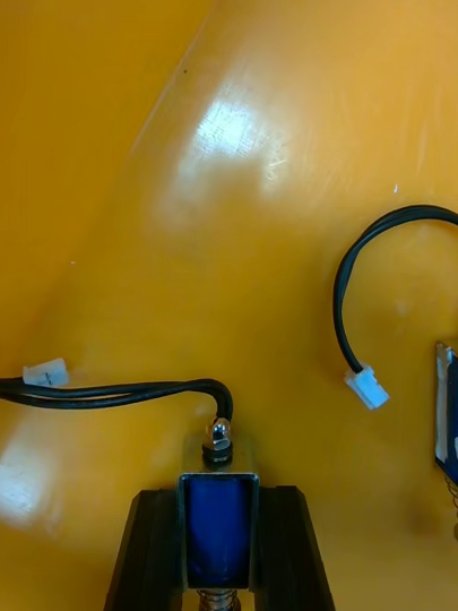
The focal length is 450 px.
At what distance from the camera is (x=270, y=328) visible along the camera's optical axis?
0.310 feet

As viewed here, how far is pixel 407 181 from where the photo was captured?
0.089 meters

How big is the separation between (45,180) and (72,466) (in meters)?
0.063

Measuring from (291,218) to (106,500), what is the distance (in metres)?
0.076

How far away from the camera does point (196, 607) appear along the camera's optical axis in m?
0.109

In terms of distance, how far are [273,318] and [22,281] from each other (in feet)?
0.174

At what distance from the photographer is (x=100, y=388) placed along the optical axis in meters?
0.096

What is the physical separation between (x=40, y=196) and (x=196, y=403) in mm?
54

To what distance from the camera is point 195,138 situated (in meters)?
0.087

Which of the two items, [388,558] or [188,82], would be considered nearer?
[188,82]

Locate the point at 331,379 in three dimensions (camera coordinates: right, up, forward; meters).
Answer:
(0.022, -0.016, 0.097)

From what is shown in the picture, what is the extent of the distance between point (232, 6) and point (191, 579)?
11.4cm

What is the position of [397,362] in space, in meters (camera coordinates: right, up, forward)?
(0.036, -0.012, 0.096)

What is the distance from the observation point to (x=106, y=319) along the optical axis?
9.4cm

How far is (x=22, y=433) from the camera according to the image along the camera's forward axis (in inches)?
3.92

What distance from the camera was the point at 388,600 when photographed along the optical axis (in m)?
0.108

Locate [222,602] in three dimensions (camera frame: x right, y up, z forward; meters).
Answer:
(-0.001, -0.063, 0.096)

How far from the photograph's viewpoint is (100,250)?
3.60 inches

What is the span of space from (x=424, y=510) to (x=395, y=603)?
0.026 m
